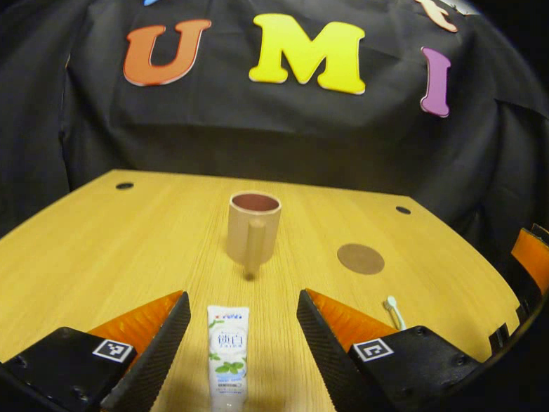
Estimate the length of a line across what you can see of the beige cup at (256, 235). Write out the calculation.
True size: about 6.8 cm
Endpoints: (227, 233), (275, 237)
Size in pixels = sqrt((275 - 227)^2 + (237 - 233)^2) = 48 px
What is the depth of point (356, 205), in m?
0.557
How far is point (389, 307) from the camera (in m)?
0.222
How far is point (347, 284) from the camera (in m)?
0.279
